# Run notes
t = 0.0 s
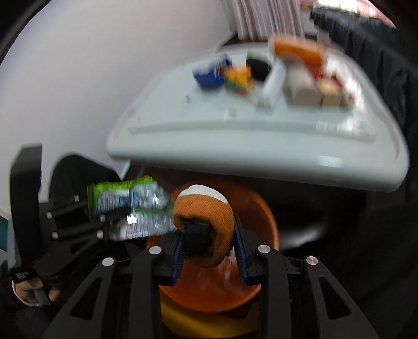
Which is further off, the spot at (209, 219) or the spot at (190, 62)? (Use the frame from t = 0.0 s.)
The spot at (190, 62).
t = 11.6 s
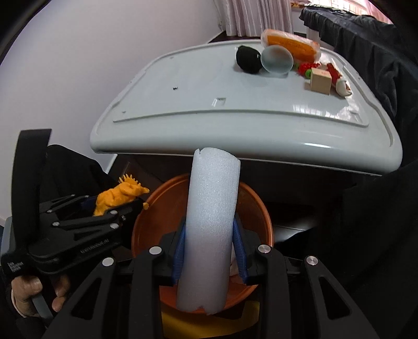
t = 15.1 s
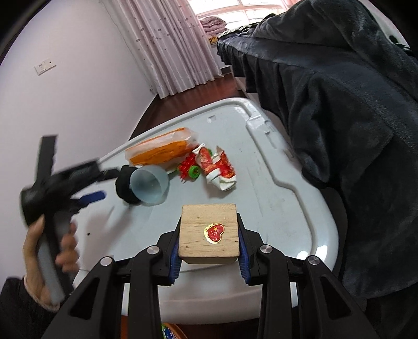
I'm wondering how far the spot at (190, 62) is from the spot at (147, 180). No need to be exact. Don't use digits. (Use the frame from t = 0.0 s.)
Four hundred ninety-four millimetres.
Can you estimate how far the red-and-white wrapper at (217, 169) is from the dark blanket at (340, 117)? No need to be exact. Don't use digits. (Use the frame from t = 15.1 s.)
One hundred sixty-five millimetres.
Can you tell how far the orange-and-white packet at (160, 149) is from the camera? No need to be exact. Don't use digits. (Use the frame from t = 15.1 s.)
Two hundred thirty millimetres.
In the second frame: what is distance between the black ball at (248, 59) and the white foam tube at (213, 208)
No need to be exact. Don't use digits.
Two hundred ninety-seven millimetres.
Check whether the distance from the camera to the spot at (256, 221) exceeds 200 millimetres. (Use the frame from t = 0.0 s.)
Yes.
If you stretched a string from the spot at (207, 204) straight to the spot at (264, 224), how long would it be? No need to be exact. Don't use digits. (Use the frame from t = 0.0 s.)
One hundred eighty-eight millimetres.
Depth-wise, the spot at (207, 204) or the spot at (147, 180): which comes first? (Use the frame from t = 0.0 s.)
The spot at (207, 204).
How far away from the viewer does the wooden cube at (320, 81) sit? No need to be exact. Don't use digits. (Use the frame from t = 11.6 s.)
One hundred seventy-eight millimetres.
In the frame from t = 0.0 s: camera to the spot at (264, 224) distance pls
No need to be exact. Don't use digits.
Two hundred fifty millimetres.
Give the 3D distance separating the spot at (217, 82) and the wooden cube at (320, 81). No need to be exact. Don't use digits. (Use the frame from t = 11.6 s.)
One hundred ninety millimetres.
